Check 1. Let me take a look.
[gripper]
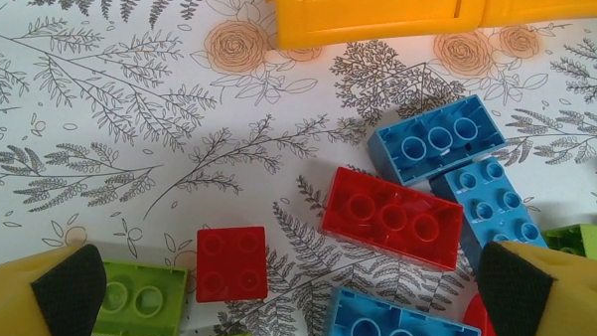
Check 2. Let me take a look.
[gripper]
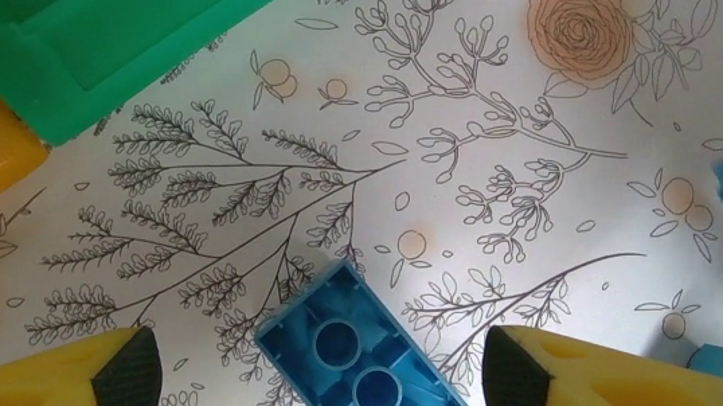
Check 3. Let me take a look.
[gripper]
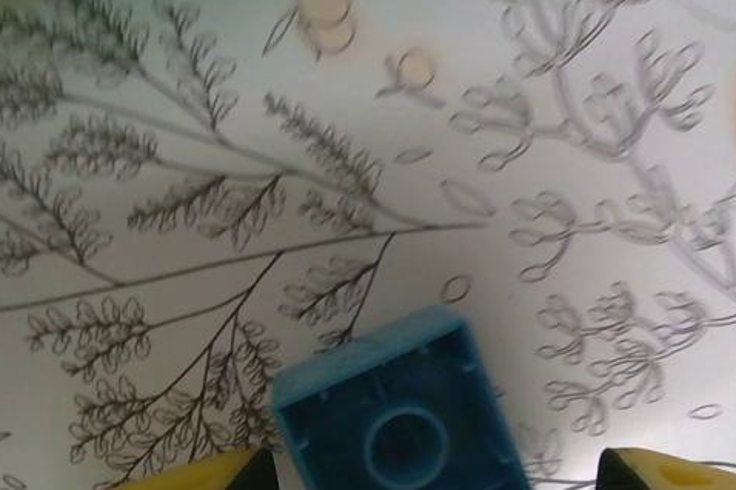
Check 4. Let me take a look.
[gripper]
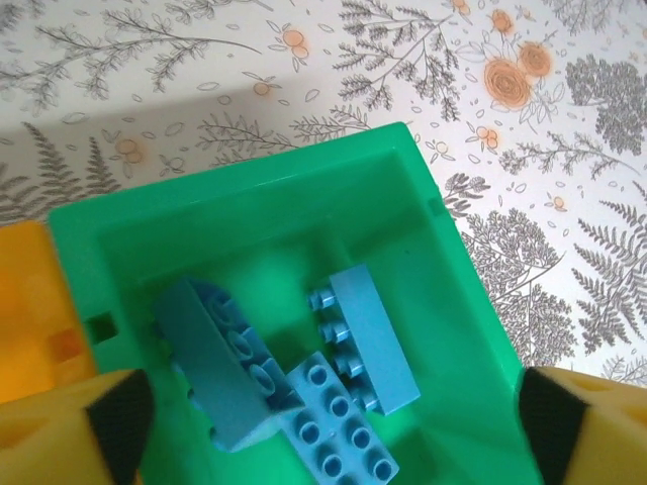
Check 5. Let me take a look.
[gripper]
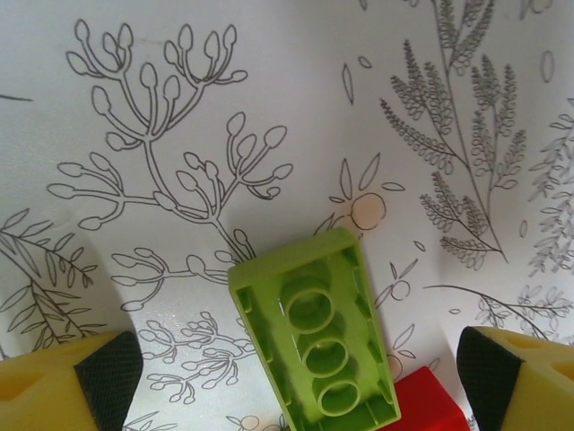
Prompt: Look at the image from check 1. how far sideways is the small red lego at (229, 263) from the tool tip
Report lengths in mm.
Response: left: 26 mm

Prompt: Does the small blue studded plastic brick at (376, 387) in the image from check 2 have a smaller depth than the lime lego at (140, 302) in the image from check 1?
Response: yes

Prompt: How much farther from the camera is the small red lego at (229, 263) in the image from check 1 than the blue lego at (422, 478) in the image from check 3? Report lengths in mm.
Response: 81 mm

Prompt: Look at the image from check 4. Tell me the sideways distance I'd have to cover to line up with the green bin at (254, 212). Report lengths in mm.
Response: left: 30 mm

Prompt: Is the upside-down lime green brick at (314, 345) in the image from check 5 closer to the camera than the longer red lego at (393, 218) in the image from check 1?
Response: yes

